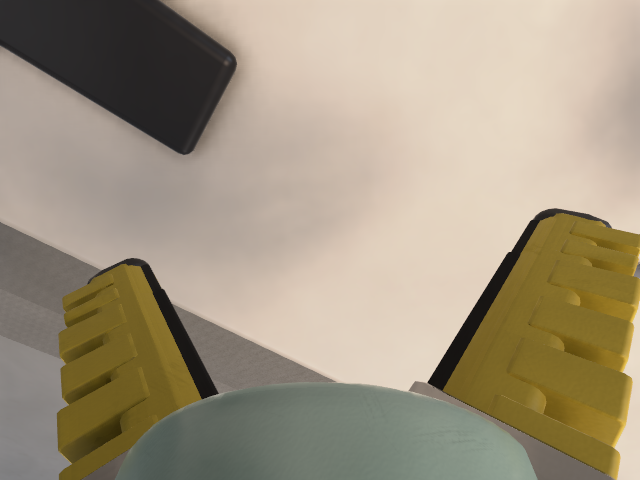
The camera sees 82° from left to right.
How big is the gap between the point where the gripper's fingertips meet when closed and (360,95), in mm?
111

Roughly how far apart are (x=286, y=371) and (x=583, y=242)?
56.43 inches

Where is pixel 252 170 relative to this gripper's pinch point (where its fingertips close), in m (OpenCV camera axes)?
(-0.043, -0.051, 0.092)

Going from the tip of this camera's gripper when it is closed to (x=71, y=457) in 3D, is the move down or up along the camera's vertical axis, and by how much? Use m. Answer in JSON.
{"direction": "down", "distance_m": 0.027}

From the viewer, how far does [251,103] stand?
19.1 centimetres

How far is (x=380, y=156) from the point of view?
204mm

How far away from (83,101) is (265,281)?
0.481 ft

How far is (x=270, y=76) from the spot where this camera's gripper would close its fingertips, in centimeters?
11.8

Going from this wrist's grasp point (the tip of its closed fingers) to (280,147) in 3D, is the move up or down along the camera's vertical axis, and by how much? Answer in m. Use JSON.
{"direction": "up", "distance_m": 0.062}

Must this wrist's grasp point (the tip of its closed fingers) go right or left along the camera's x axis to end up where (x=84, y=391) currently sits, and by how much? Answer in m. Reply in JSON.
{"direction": "left", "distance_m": 0.052}

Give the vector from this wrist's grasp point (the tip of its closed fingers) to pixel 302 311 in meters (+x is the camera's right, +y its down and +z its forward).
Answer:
(-0.017, 0.041, 0.150)

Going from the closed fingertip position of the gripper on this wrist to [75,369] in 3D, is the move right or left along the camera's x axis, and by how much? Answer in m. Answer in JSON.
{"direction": "left", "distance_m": 0.056}

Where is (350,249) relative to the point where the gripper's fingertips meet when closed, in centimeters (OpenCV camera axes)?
(1.5, -0.5, 12.0)

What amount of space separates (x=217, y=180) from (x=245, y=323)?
0.115m

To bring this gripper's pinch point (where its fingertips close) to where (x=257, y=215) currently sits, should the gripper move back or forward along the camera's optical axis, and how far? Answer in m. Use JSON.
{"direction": "forward", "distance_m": 0.108}

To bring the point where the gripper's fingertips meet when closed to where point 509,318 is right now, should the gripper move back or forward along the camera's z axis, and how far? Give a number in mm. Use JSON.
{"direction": "back", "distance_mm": 48}

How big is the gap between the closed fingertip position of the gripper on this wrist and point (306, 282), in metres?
0.137

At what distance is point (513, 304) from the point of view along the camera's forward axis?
73 millimetres

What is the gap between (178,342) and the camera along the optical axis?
83 millimetres

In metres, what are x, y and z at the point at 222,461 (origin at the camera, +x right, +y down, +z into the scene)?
(-0.010, 0.023, 0.039)
